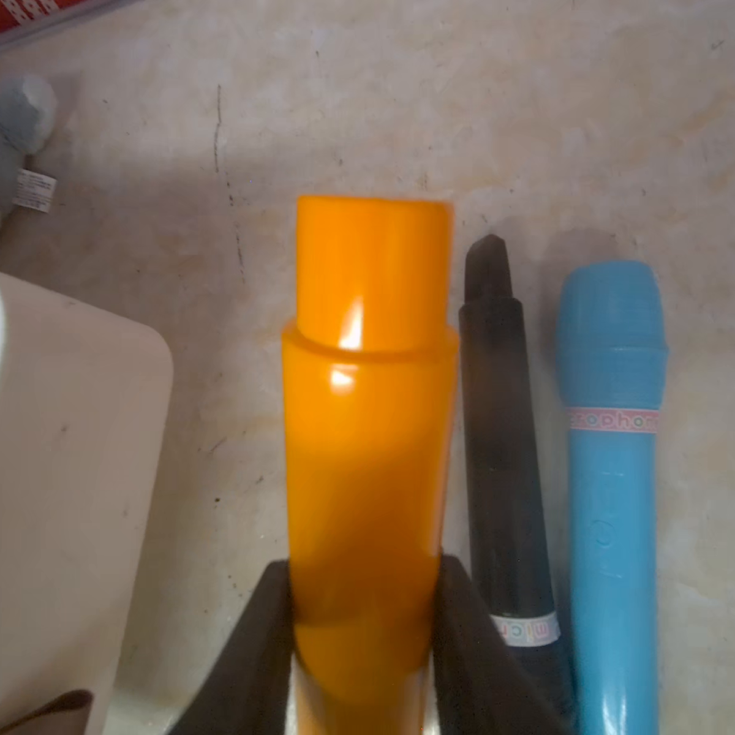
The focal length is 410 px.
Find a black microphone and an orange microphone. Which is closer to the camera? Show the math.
Black microphone: at (506, 446), depth: about 19.2 cm
Orange microphone: at (369, 394), depth: about 6.8 cm
Comparison: 6.8 < 19.2
Closer: orange microphone
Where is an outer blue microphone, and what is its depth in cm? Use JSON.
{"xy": [610, 476], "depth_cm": 17.4}
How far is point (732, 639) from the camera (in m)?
0.182
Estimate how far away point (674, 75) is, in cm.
23.1
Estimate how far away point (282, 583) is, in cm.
8.4
